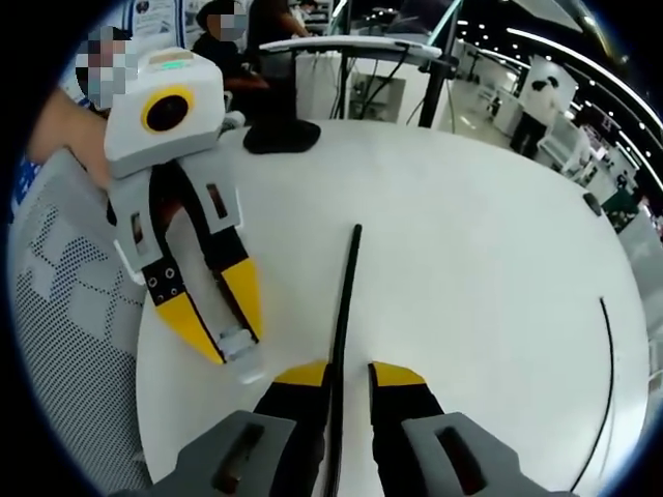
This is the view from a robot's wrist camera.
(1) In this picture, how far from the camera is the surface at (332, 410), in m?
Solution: 0.106m
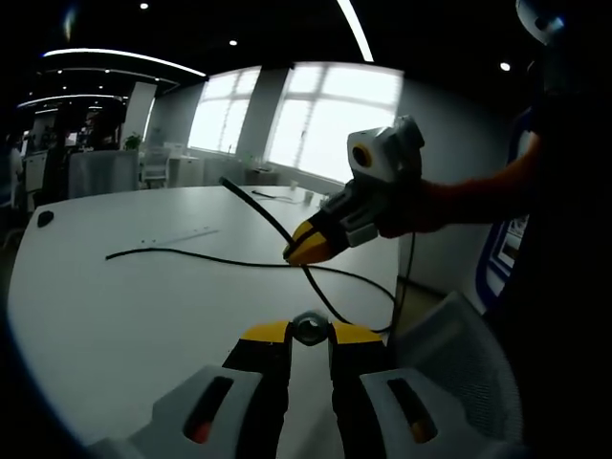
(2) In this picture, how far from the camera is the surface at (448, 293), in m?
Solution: 2.061m
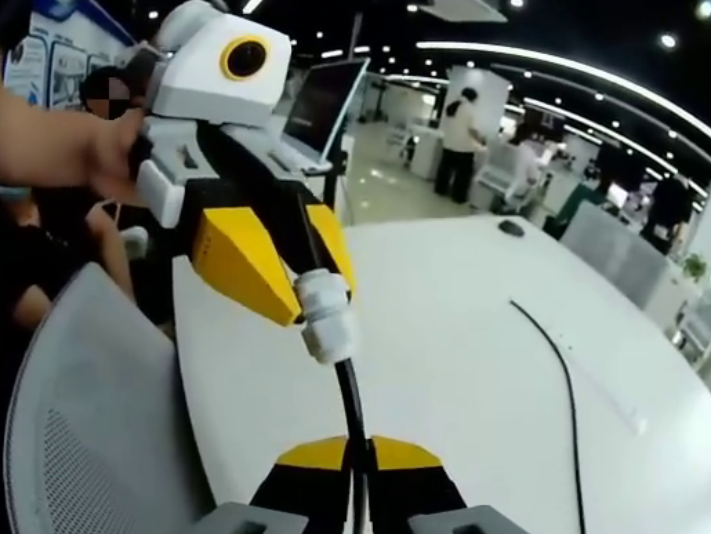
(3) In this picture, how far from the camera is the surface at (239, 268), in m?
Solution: 0.091m
